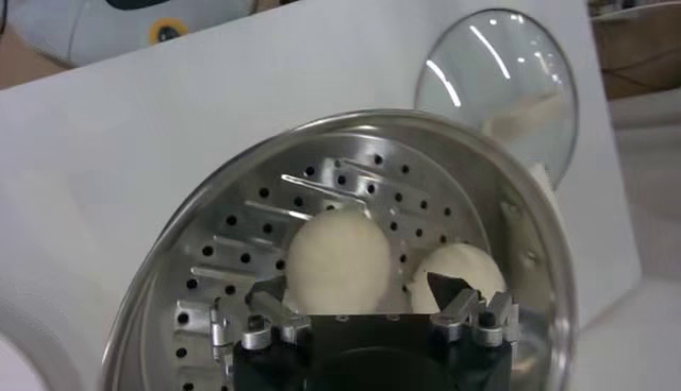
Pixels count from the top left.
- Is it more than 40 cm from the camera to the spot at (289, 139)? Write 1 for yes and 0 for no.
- 0
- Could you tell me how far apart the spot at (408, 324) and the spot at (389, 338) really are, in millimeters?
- Best guess: 13 mm.
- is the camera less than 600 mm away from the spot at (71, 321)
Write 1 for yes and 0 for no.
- 1
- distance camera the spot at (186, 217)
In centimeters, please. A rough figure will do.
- It's roughly 16 cm from the lens.
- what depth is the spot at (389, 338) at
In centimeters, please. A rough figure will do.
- Roughly 15 cm from the viewpoint.
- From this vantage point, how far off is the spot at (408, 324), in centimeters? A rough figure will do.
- Approximately 16 cm.
